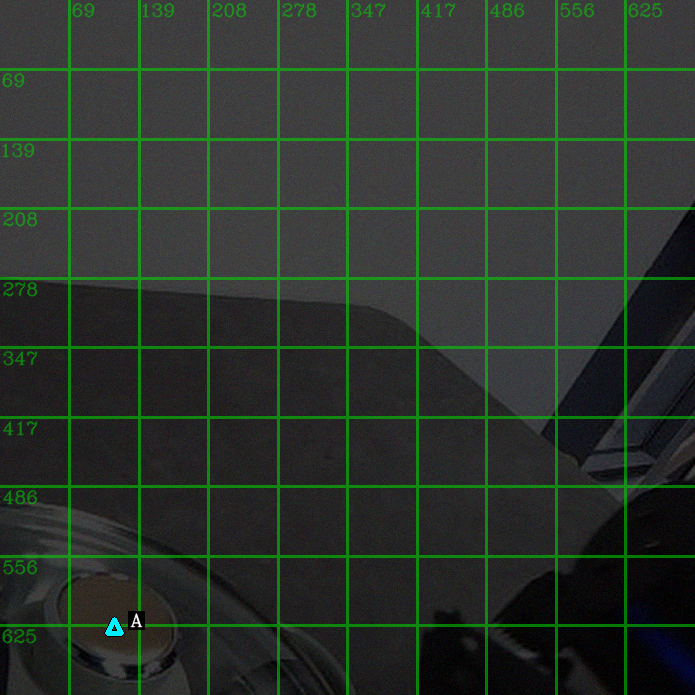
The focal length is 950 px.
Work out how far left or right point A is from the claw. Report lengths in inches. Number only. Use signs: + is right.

-1.3

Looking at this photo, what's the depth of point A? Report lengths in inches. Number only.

11.6

